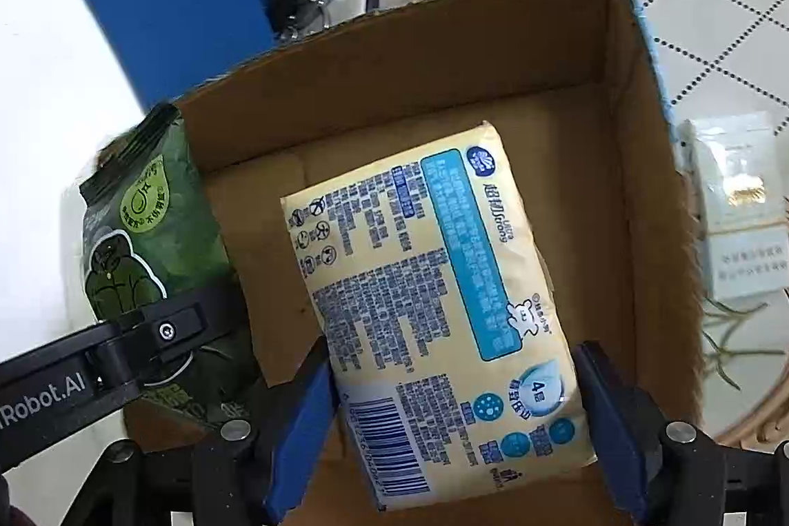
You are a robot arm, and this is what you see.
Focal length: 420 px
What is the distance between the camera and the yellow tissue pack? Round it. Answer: About 10 cm.
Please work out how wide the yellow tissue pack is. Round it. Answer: Approximately 6 cm.
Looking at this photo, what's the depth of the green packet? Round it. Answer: I'd estimate 12 cm.
